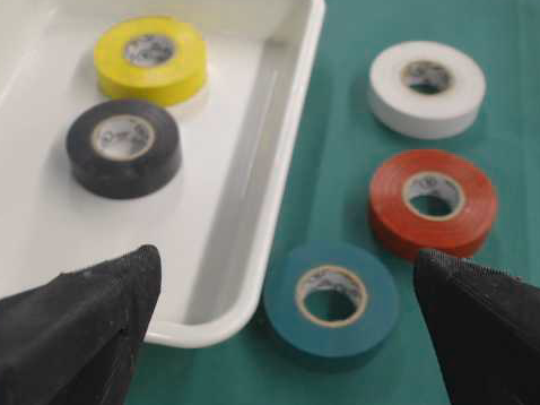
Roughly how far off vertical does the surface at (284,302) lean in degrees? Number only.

88

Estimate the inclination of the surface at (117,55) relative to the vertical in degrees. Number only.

87

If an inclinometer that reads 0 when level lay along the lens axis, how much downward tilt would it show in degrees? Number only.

51

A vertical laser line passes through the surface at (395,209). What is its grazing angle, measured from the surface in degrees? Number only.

88

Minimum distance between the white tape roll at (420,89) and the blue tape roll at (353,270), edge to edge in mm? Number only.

109

